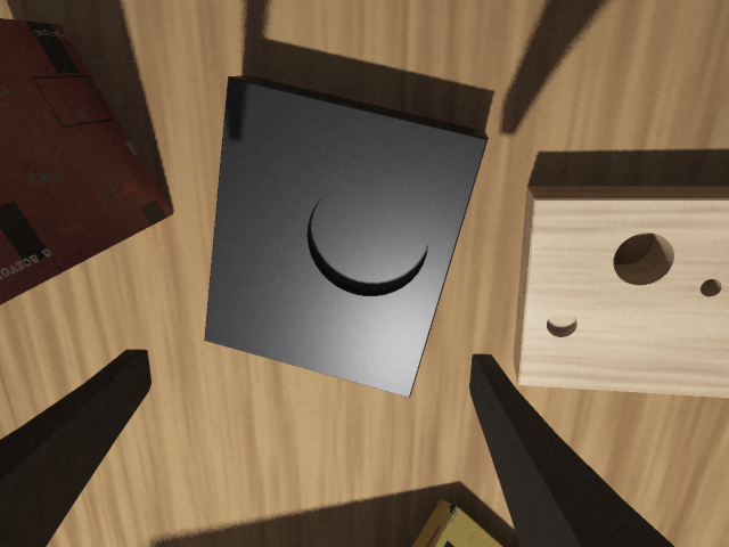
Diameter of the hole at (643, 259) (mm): 16
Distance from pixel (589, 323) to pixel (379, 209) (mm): 71
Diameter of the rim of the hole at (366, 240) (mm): 37
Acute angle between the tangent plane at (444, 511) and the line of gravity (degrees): 0
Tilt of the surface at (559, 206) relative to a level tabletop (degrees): 1
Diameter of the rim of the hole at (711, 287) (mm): 5
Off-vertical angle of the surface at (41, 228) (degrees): 0
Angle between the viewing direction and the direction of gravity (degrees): 24
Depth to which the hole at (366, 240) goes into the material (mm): 5
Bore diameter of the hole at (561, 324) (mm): 9
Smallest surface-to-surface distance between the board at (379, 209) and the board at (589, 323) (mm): 17
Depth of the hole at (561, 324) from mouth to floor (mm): 3
